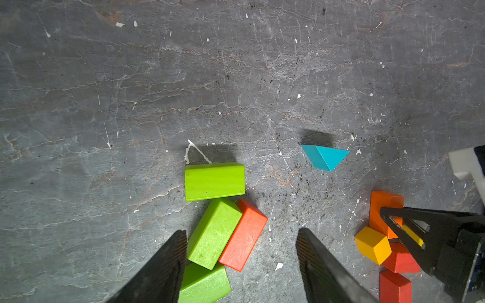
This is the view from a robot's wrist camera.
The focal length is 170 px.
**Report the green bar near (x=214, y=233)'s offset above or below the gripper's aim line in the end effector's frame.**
The TCP, moving up or down in the end effector's frame to center on the green bar near (x=214, y=233), needs to go 0.062 meters down.

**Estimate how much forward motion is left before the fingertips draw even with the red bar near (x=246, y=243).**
Estimated 0.056 meters.

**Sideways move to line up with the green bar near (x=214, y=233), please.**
Approximately 0.028 meters left.

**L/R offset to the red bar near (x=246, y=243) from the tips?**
Roughly 0.005 meters right for the red bar near (x=246, y=243).

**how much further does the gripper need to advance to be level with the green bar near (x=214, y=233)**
Around 0.053 meters forward.

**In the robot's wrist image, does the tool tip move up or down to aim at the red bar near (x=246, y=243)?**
Move the hand down.

